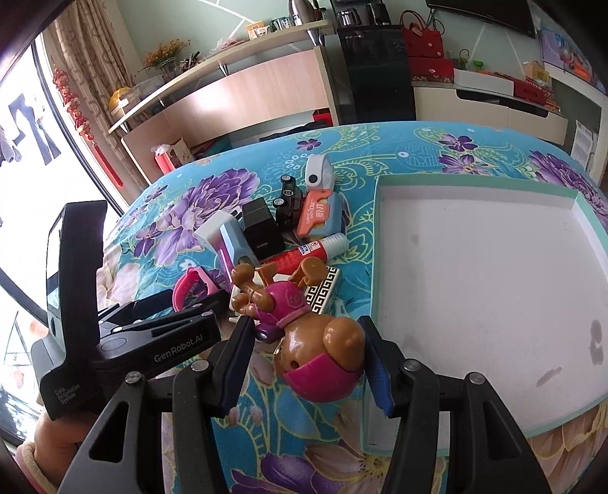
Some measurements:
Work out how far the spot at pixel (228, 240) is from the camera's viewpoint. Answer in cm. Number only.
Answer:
19.8
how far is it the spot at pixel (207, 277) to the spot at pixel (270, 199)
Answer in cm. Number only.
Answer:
13.6
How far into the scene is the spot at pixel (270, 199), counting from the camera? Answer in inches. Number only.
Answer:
11.4
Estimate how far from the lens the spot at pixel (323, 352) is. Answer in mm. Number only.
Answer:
90
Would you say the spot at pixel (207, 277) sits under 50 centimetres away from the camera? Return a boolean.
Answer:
True
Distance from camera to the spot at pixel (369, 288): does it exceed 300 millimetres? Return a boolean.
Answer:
False
